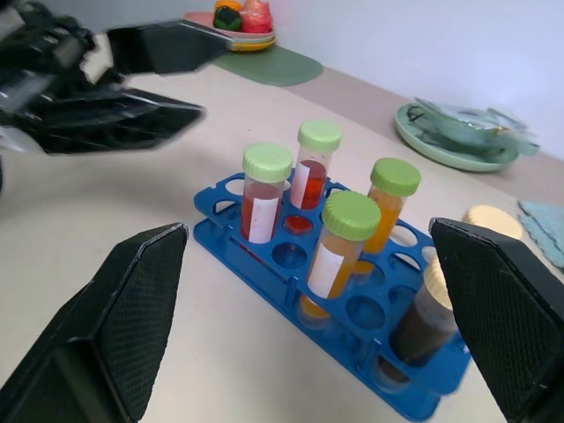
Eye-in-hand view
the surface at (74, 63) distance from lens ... 170 millimeters
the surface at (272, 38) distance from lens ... 758 millimeters
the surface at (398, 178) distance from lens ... 243 millimeters
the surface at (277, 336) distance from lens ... 270 millimeters
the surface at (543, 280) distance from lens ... 64 millimeters
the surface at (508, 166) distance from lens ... 497 millimeters
